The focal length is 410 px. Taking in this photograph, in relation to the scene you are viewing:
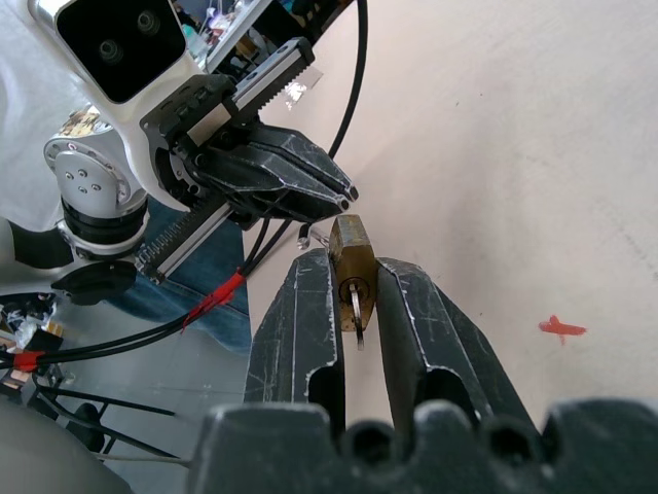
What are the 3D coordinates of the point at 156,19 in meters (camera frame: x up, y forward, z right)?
(0.085, 0.152, -0.064)

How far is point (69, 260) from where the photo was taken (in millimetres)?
311

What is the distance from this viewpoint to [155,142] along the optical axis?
165 mm

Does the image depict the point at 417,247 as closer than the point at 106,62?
No

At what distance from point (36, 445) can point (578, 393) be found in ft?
0.827

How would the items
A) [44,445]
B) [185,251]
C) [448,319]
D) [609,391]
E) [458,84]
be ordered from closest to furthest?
[448,319]
[609,391]
[185,251]
[44,445]
[458,84]

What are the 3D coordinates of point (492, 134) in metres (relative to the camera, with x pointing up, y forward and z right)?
(0.065, 0.239, 0.098)

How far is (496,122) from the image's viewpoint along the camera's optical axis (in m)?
0.243

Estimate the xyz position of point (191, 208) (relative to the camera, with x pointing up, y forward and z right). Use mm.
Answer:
(16, 176, -58)

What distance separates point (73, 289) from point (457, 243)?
0.291m

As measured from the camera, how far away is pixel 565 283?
6.49 inches

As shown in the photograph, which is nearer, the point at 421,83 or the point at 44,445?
the point at 44,445

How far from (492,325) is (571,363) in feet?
0.111

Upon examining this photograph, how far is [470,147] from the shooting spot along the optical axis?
9.70 inches

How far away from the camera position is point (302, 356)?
0.061m

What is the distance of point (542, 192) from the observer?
0.195 metres

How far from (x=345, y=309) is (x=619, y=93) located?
0.618ft

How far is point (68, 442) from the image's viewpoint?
0.225m

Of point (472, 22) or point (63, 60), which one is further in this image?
point (472, 22)

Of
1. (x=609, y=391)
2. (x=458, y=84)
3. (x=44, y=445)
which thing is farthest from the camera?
(x=458, y=84)

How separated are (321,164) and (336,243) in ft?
0.125

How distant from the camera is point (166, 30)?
0.515ft

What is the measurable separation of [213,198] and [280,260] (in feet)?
0.544
